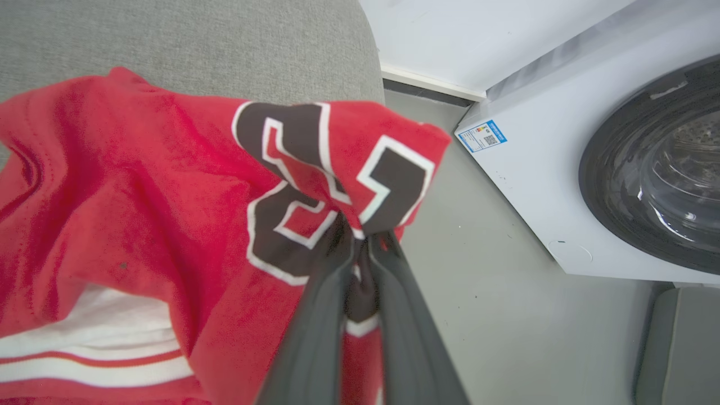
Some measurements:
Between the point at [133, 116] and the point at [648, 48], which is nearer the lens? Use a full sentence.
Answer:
In the depth comparison of the point at [648, 48] and the point at [133, 116], the closer one is the point at [133, 116].
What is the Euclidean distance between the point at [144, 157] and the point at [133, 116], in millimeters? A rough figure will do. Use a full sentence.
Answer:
The point at [144, 157] and the point at [133, 116] sit about 23mm from each other.
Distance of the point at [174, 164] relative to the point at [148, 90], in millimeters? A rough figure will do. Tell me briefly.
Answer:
Straight-line distance, the point at [148, 90] to the point at [174, 164]: 47mm.
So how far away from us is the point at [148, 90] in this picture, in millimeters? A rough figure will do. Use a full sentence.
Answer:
The picture puts the point at [148, 90] at a depth of 154mm.
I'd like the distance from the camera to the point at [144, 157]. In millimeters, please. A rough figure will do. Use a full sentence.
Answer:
The point at [144, 157] is at a depth of 149mm.
